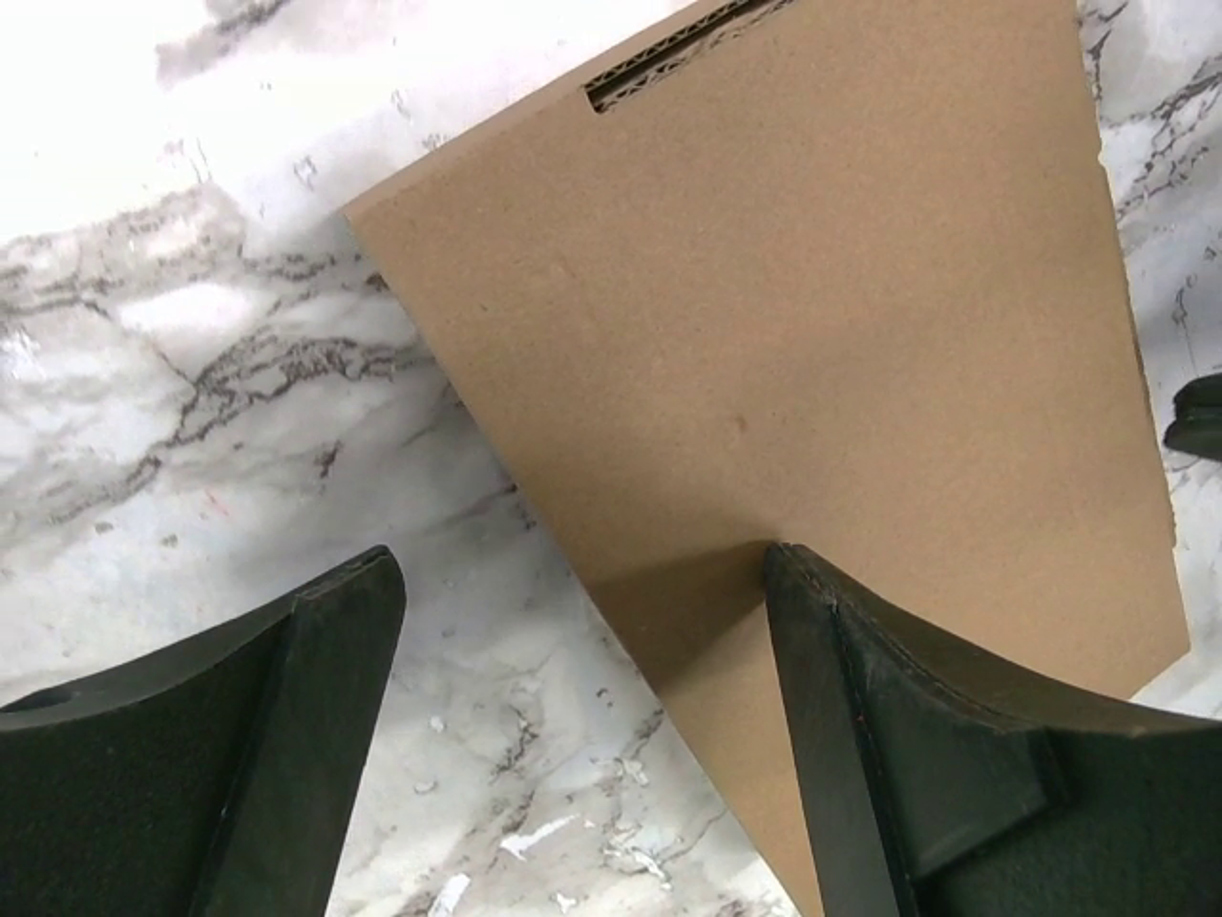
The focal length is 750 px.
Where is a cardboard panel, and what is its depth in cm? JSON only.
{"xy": [821, 325], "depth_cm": 13.5}
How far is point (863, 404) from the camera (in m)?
0.14
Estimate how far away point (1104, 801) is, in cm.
5.0
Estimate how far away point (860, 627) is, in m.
0.10
